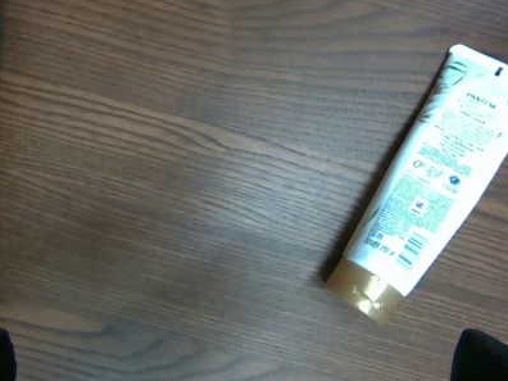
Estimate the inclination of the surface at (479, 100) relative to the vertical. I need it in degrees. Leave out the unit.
62
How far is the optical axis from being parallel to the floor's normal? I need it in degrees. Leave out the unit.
6
